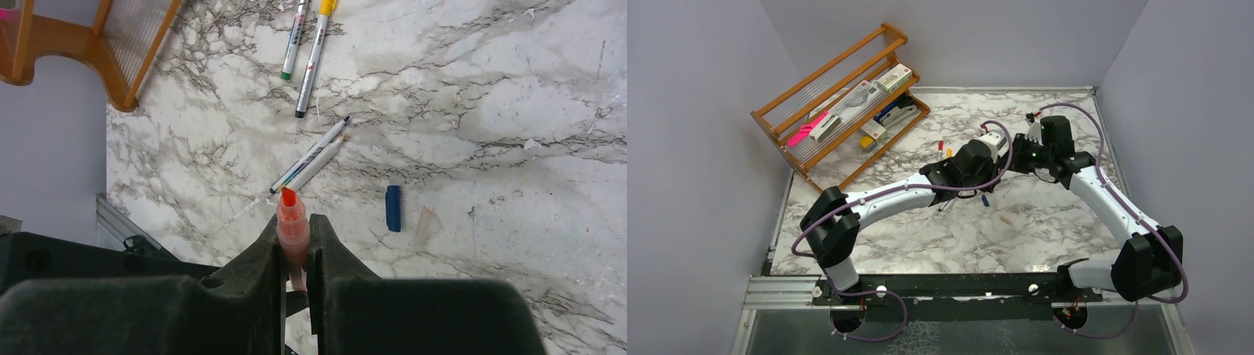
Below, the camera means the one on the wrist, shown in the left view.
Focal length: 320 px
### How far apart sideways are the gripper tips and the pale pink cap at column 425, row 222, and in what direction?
The lateral shift required before the jaws line up with the pale pink cap at column 425, row 222 is 0.105 m right.

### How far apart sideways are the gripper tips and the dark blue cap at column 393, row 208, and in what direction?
The lateral shift required before the jaws line up with the dark blue cap at column 393, row 208 is 0.078 m right.

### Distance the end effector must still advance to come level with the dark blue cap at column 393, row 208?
In the pointing direction, the distance still to close between the jaws and the dark blue cap at column 393, row 208 is 0.083 m.

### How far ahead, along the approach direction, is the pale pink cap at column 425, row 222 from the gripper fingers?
Looking down the gripper's axis, the fingertips are behind the pale pink cap at column 425, row 222 by 0.069 m.

